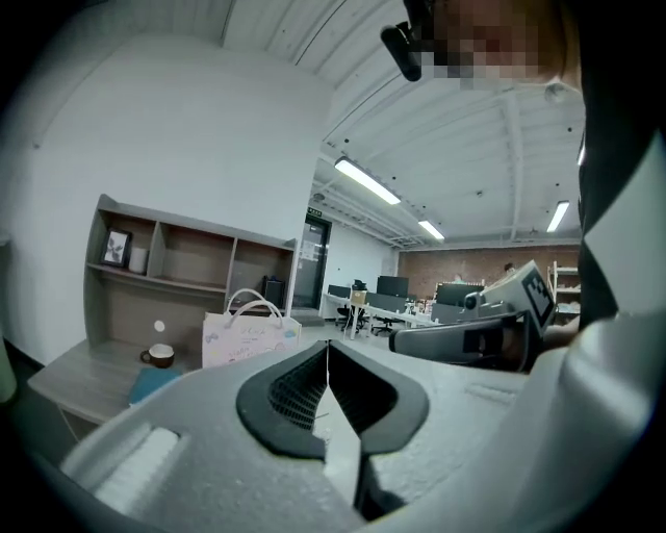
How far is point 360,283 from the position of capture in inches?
162.57

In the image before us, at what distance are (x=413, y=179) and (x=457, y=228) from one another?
2.471 meters

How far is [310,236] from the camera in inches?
152.87

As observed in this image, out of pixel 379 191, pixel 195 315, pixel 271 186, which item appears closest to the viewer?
pixel 195 315

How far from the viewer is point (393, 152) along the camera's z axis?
1.786m

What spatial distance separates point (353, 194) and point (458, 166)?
1.912 meters

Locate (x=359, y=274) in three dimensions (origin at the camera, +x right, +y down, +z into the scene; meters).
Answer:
(0.858, 0.305, 4.652)

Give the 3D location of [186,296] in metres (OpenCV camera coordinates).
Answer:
(-0.631, 0.140, 0.537)

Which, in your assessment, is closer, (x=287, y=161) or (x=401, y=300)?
(x=287, y=161)

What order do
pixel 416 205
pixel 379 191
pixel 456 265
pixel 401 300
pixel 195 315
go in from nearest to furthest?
pixel 195 315 → pixel 379 191 → pixel 401 300 → pixel 416 205 → pixel 456 265

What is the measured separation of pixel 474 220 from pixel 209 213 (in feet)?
15.158

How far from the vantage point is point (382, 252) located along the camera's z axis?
5224 mm

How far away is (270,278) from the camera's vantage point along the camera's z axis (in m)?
0.747

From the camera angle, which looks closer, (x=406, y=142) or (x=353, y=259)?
(x=406, y=142)

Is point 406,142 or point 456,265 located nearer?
point 406,142

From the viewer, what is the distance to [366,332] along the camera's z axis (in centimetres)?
342.9

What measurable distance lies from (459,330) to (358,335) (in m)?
3.539

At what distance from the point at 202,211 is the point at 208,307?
0.435 metres

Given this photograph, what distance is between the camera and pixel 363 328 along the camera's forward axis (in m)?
3.773

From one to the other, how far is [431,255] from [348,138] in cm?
453.7

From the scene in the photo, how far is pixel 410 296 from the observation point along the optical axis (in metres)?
4.875

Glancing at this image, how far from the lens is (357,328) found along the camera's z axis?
3.534 meters

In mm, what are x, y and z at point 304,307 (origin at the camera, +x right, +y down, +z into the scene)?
(-655, 1072, 3752)
